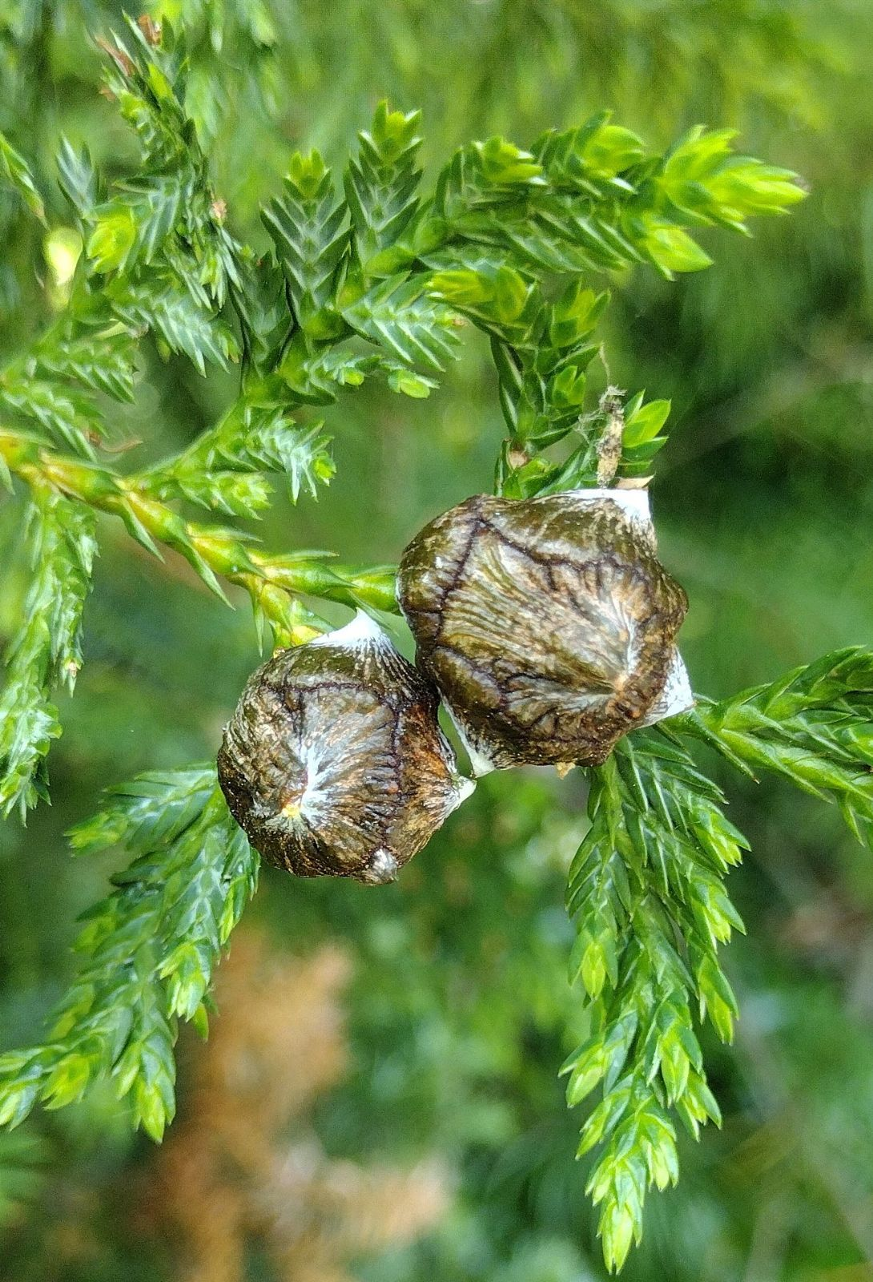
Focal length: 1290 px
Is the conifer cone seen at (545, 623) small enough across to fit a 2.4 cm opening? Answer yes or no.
Yes.
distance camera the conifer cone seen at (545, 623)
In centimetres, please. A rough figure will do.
5
